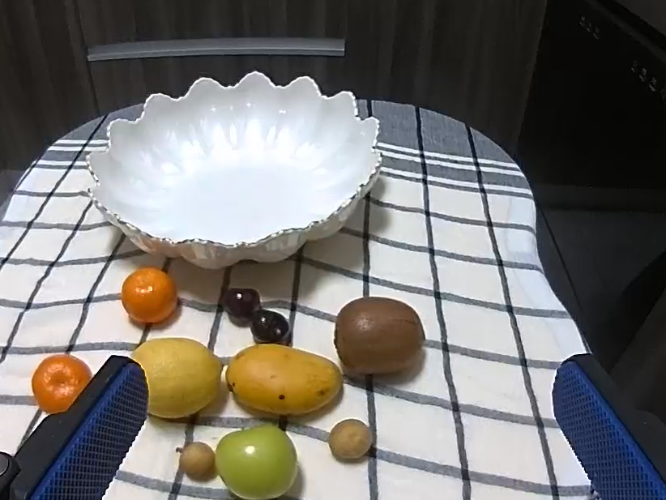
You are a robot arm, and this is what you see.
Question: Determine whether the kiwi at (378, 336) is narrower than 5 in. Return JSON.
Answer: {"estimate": true}

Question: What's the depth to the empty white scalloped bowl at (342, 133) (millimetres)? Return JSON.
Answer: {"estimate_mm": 529}

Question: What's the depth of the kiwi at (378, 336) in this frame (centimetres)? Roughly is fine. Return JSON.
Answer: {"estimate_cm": 33}

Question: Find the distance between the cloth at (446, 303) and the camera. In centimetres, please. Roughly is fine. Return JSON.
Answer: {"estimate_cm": 41}

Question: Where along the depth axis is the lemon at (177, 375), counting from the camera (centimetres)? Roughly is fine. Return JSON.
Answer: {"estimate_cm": 29}

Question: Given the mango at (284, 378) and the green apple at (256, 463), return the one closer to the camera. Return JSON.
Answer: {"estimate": "green apple"}

